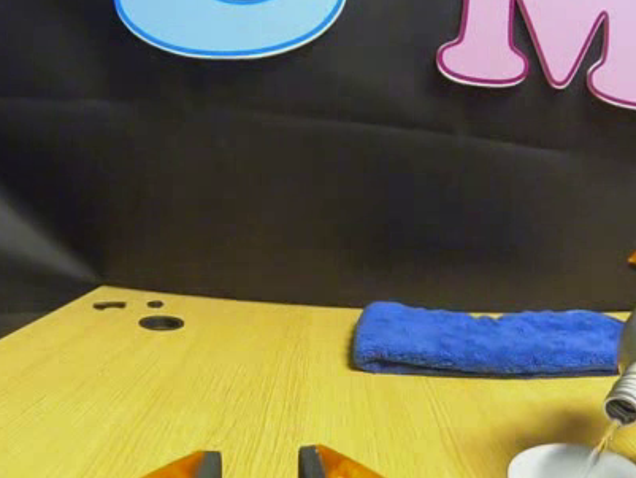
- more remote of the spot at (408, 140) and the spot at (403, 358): the spot at (408, 140)
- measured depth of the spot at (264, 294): 0.703 meters
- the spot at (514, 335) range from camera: 0.554 meters
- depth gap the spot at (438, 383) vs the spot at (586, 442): 0.141 meters
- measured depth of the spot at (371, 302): 0.709 meters
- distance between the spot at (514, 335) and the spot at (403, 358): 0.151 meters
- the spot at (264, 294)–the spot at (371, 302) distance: 0.152 meters
